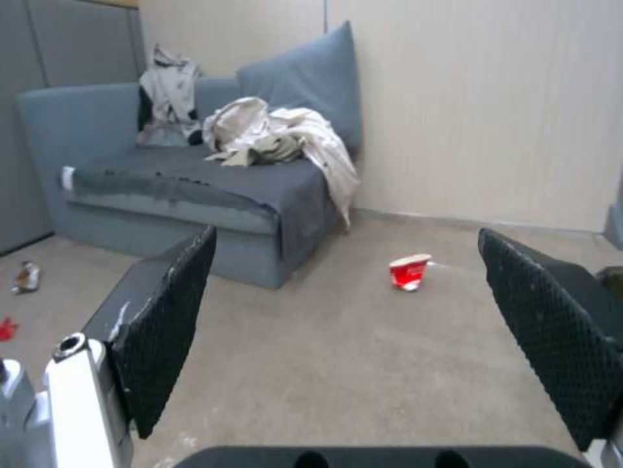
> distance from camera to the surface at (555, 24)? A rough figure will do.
approximately 1.2 m
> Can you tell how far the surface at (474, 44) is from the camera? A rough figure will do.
approximately 1.4 m
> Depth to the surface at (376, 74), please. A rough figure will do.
approximately 1.5 m
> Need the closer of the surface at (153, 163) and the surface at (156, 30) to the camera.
the surface at (153, 163)
